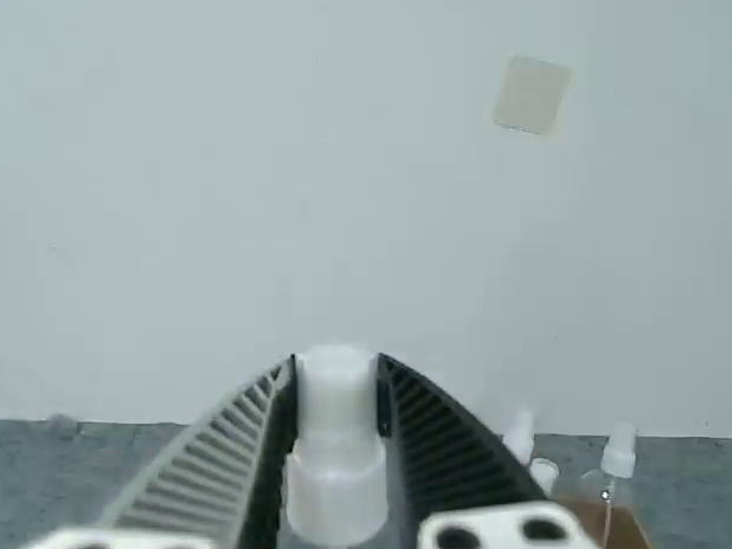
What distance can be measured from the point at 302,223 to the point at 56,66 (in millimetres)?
269

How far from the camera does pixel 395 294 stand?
2.066 ft

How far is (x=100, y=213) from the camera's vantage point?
1.824 ft

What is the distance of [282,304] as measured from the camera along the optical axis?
0.62 metres

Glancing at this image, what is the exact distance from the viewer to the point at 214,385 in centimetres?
66.5

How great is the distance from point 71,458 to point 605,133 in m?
0.63

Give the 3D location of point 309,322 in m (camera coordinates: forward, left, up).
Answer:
(0.631, 0.067, -0.057)

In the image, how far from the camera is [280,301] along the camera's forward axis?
62.1 centimetres

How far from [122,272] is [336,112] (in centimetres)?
29.2

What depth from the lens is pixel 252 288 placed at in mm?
612

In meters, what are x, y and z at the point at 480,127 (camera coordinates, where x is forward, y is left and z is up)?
(0.546, -0.116, 0.150)

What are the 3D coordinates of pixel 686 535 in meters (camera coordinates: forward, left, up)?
(0.515, -0.312, -0.254)

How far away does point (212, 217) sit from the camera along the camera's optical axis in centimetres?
57.0

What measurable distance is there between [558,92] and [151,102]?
400 mm

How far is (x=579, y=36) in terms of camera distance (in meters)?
0.52

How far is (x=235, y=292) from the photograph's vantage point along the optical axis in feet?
2.01

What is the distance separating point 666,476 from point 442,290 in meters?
0.32

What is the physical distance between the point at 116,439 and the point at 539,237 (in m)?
0.51
